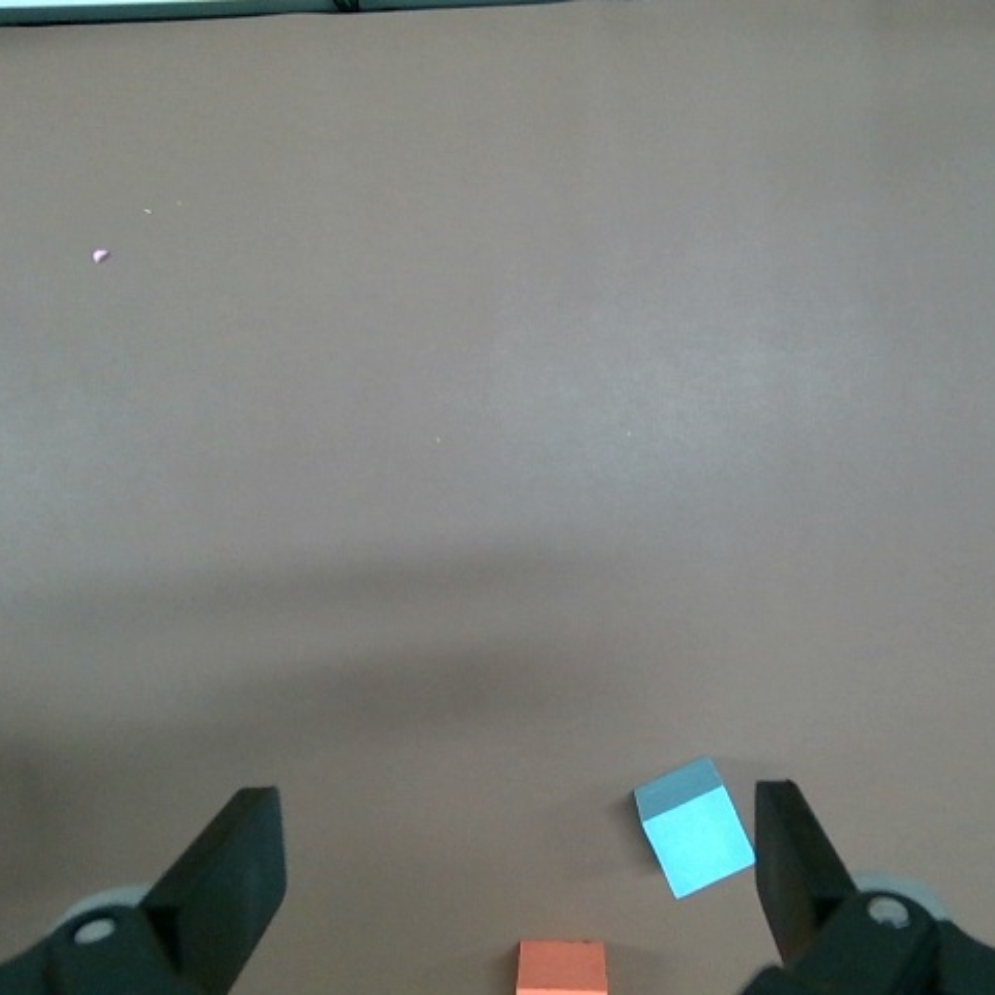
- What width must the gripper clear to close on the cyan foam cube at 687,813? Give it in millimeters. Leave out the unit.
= 60
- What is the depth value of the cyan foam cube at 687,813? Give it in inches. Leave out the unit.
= 21.1
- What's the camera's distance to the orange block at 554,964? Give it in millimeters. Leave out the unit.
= 567
